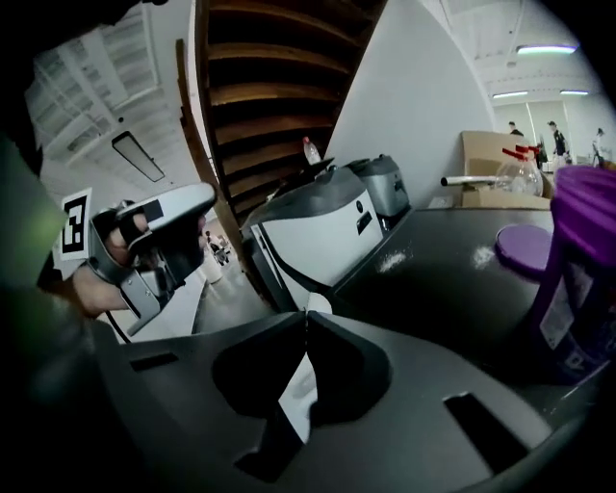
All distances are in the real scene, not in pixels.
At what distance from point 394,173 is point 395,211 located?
27.9cm

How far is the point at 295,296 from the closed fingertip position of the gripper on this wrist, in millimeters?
571

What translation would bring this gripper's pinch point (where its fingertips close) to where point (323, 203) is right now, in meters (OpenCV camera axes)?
(0.057, -0.175, 0.343)

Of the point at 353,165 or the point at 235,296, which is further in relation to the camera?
the point at 235,296

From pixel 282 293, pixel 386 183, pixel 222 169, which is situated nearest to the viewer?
pixel 282 293

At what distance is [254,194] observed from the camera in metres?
1.632

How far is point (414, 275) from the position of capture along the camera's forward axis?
9.28 inches

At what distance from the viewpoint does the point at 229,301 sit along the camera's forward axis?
89.11 inches

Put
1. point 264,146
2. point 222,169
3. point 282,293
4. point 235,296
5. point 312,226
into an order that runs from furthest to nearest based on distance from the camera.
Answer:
point 235,296
point 264,146
point 222,169
point 282,293
point 312,226

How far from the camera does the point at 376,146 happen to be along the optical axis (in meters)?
1.169

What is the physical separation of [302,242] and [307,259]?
68 mm

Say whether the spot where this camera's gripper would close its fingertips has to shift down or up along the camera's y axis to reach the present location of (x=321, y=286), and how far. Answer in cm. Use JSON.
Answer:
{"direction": "down", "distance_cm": 11.0}

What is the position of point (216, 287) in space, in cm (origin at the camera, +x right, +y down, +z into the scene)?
(-221.8, 109.0, 308.8)

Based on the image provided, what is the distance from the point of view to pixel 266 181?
57.82 inches

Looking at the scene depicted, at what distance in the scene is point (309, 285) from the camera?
547 millimetres

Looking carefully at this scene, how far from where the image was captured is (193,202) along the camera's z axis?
0.118m

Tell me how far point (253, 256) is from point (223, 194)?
0.890 metres

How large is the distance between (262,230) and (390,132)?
4.485ft

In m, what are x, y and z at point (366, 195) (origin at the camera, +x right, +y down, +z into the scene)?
(0.260, -0.207, 0.609)

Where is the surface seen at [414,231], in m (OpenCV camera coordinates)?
(0.302, -0.030, 0.360)

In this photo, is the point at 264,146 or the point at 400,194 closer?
the point at 400,194

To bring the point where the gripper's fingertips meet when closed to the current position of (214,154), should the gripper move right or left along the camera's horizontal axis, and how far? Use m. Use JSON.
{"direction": "left", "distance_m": 0.671}

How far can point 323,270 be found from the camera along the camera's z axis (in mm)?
503

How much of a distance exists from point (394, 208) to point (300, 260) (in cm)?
80.5

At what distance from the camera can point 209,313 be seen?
214.0 cm

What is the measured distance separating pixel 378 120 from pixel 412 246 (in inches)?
53.23

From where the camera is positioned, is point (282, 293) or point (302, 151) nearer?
point (282, 293)
